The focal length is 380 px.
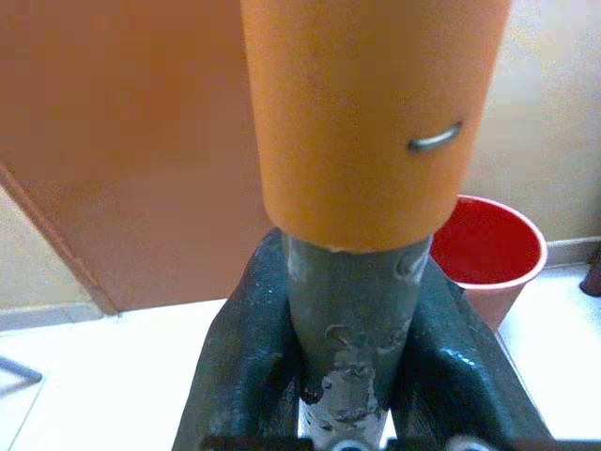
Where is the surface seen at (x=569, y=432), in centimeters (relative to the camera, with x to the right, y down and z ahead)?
(48.3, 38.4, 70.0)

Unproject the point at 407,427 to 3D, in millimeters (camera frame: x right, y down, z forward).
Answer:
(17, 35, 66)

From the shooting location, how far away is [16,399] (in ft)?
2.817

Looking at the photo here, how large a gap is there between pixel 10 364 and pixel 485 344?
3.632 ft

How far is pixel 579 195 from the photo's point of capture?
88.0 cm

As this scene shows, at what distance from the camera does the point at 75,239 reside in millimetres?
847

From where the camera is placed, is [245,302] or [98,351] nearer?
[245,302]

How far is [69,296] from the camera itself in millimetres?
950

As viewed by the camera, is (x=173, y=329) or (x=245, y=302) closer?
(x=245, y=302)

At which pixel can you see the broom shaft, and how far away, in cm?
(356, 349), 5.9 cm

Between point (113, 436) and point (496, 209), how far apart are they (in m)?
0.939

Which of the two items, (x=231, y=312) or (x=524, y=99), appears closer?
(x=231, y=312)

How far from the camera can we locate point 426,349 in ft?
0.194

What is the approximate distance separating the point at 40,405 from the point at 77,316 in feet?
0.722

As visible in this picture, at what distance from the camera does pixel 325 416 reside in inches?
2.81

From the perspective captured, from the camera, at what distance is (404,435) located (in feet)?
0.207

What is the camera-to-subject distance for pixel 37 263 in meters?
0.874

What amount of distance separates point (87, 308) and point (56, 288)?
3.59 inches
